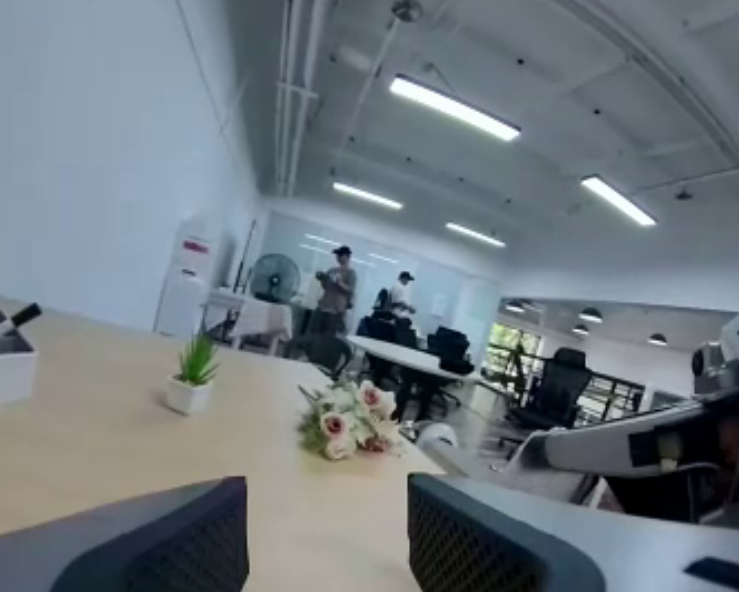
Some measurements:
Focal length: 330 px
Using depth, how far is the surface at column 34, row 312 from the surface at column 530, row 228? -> I get 257.0 inches.
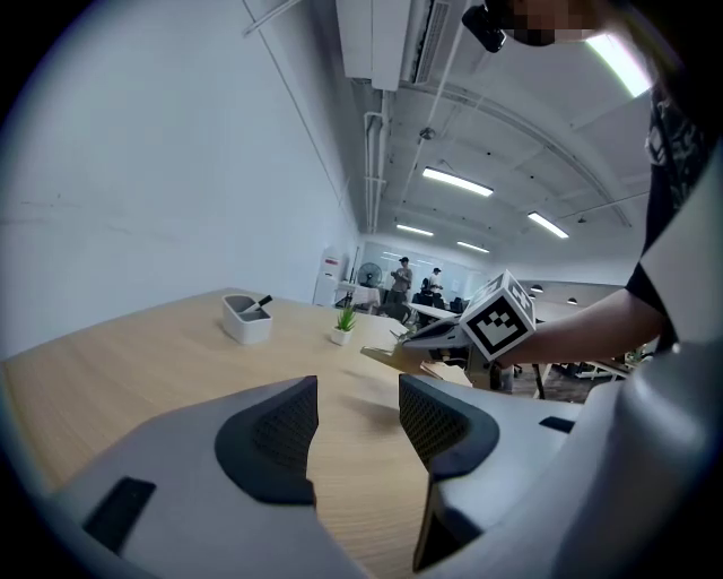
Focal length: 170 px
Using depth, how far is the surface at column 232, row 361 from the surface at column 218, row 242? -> I get 31.4 inches.
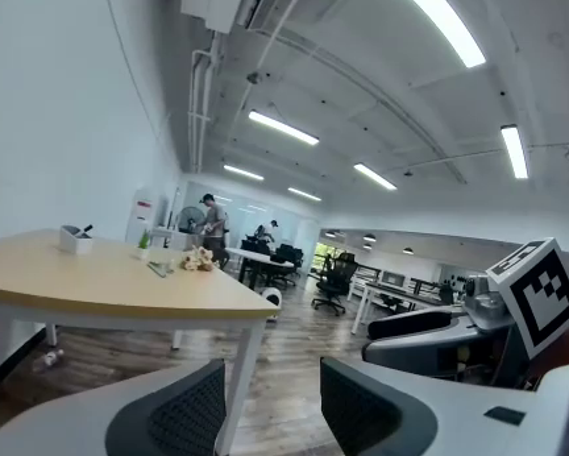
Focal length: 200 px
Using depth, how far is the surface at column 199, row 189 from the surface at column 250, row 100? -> I get 112.9 inches.
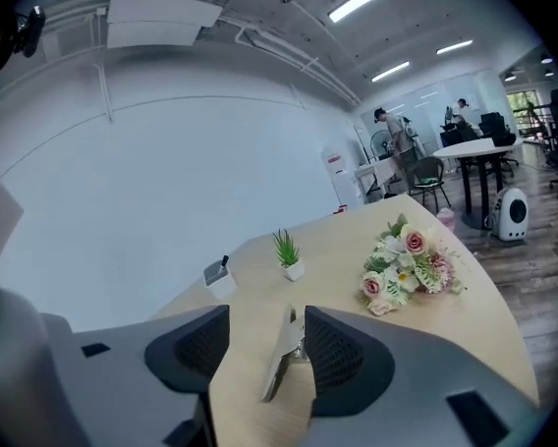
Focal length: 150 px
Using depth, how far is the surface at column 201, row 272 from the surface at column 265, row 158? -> I get 48.9 inches.
